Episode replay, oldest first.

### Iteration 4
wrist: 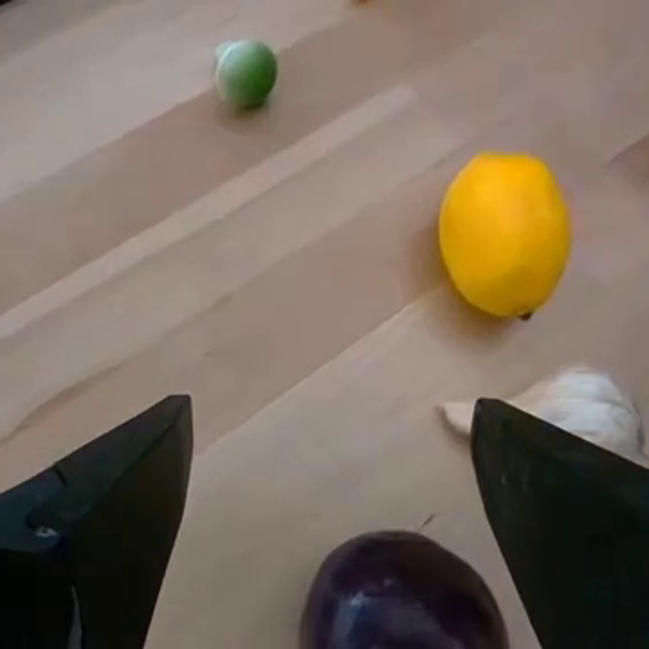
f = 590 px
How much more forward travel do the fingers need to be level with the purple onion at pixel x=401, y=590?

Still 45 millimeters.

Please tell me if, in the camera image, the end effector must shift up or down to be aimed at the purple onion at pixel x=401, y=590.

Down, as the camera sees it.

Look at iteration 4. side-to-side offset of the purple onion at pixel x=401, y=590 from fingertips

It comes to 30 millimeters to the right.


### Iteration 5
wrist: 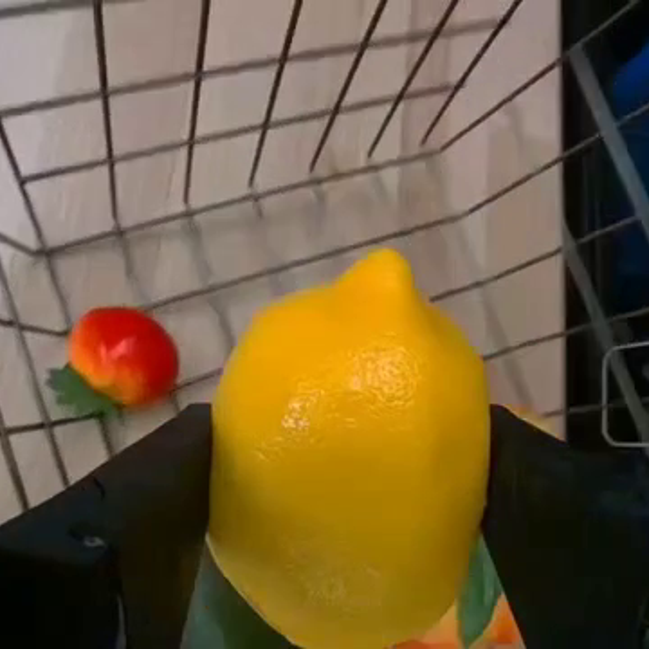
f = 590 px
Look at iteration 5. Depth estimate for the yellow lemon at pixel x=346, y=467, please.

Roughly 84 millimeters from the viewpoint.

